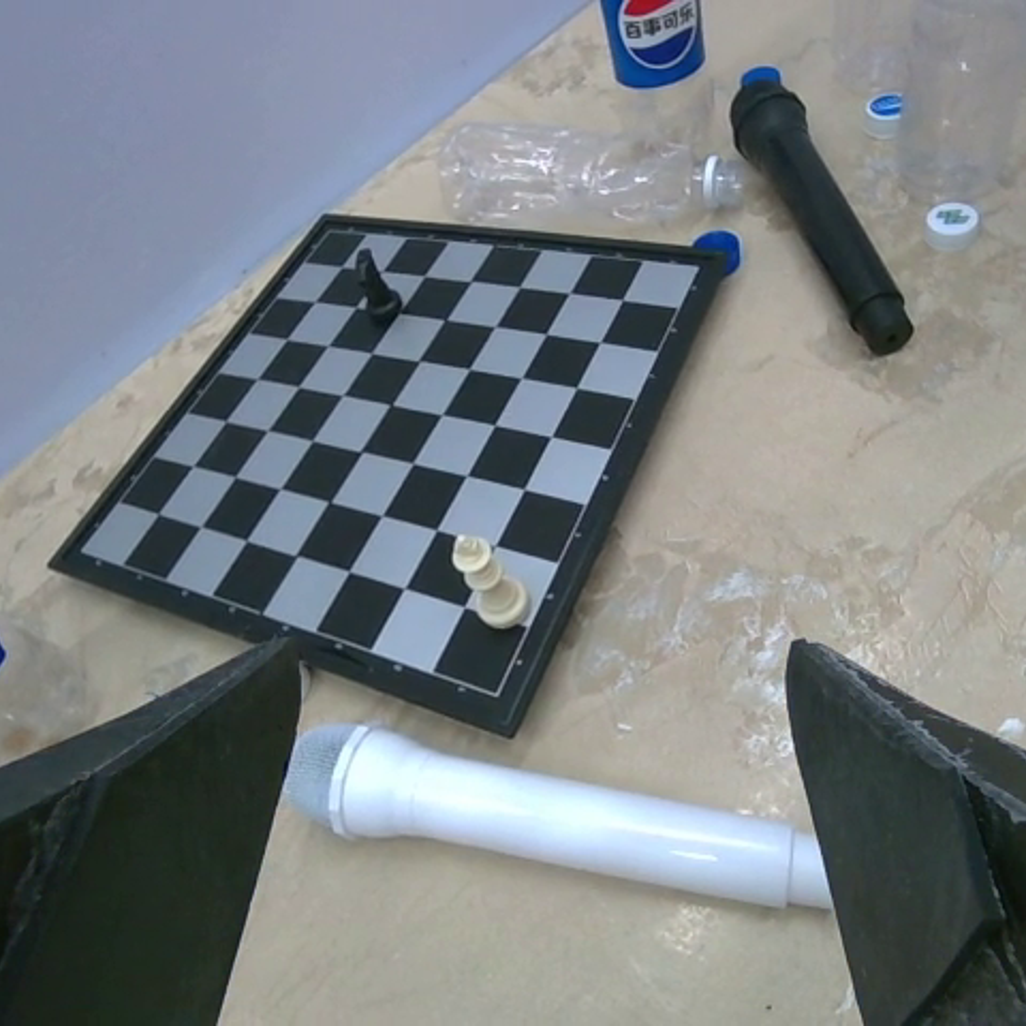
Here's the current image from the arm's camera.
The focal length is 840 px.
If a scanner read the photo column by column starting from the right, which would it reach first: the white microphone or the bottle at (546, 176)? the bottle
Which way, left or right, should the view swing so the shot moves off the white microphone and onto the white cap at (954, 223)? right
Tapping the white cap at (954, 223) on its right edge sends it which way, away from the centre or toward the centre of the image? toward the centre
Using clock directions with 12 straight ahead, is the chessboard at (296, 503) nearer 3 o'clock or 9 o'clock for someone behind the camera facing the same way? 9 o'clock
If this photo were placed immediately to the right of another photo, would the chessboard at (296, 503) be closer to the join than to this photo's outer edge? yes
